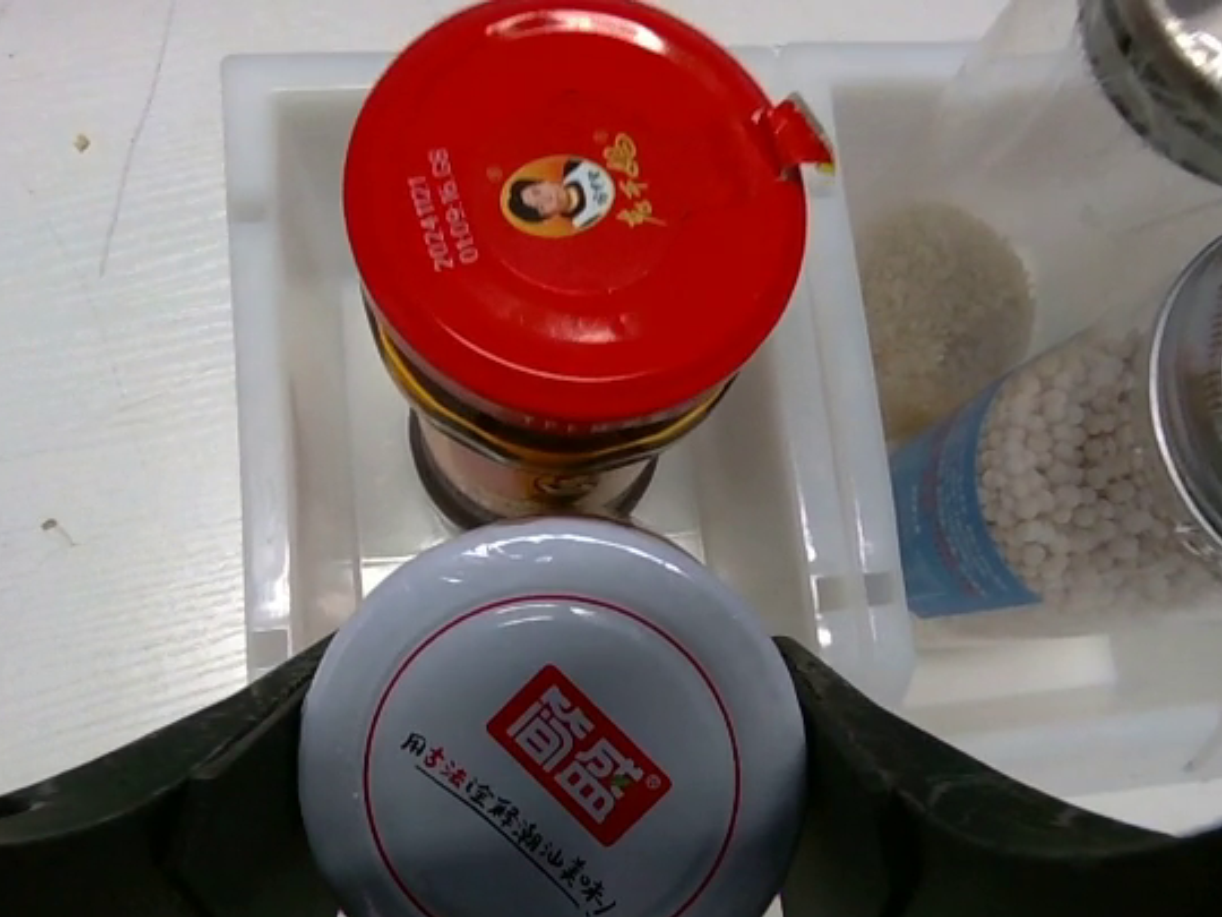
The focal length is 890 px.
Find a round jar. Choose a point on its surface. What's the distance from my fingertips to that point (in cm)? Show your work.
Where the fingertips would meet: pixel (566, 652), depth ≈ 14.9 cm
Round jar: pixel (578, 202), depth ≈ 12.1 cm
Forward = object depth - fingertip depth = 12.1 - 14.9 = -2.8 cm
Right of the fingertips ≈ 0.3 cm
Down from the fingertips ≈ -6.4 cm
Distance = sqrt(forward^2 + right^2 + down^2) = sqrt((-2.8)^2 + 0.3^2 + (-6.4)^2) = 7.0 cm
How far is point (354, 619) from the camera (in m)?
0.103
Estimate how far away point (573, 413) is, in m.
0.118
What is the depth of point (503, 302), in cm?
11.8
